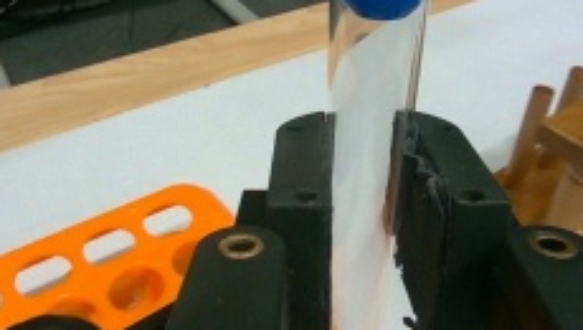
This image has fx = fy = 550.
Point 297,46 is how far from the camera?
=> 44.7 cm
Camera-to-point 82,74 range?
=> 40.3 cm
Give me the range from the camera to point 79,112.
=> 36.7 cm
